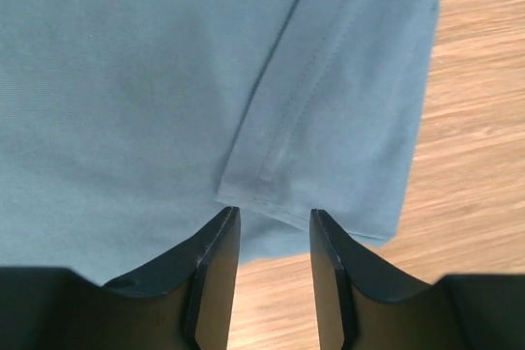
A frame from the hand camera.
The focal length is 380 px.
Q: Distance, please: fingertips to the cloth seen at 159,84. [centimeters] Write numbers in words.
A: seven centimetres
